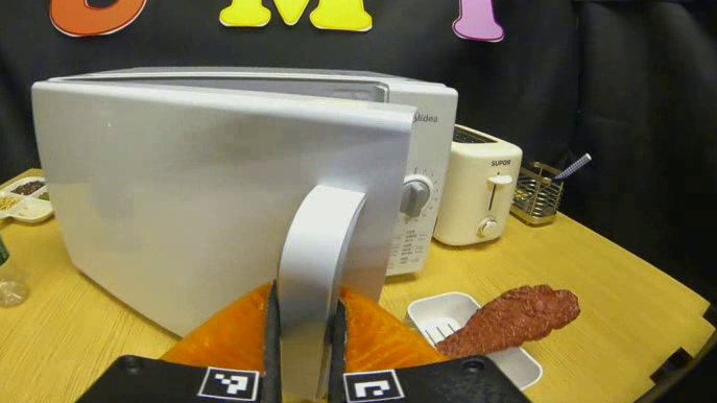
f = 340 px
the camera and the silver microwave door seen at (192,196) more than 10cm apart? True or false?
True

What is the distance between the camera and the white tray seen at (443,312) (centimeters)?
Depth: 30.1cm.

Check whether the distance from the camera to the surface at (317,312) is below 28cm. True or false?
True

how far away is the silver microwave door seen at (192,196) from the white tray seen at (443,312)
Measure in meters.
Somewhere around 0.256m.

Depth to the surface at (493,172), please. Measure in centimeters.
It's 39.6cm away.

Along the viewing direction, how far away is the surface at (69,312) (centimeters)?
The camera is 21.3cm from the surface at (69,312).

